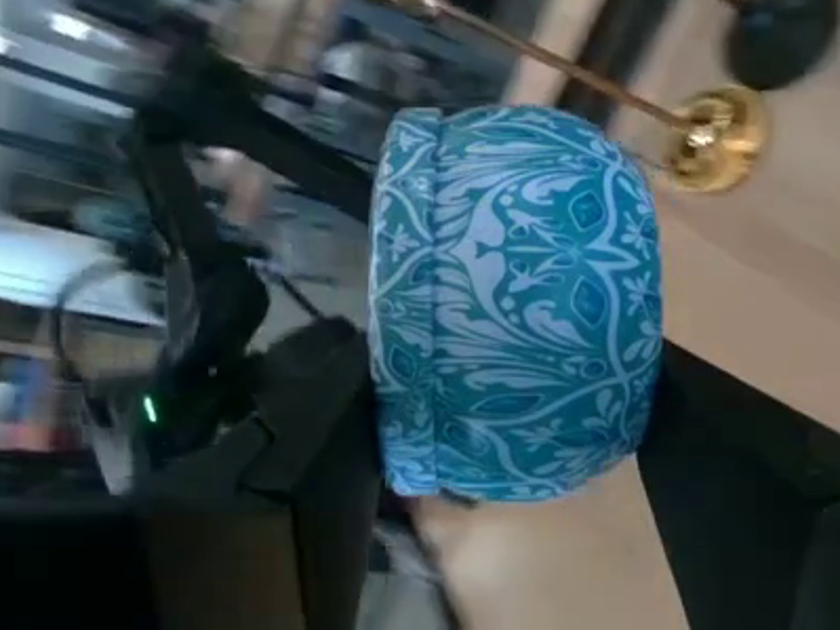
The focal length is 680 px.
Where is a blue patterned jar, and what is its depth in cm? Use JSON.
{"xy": [516, 300], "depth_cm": 8.5}
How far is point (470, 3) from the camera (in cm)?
261.4
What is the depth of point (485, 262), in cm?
8.6
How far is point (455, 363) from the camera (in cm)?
8.6
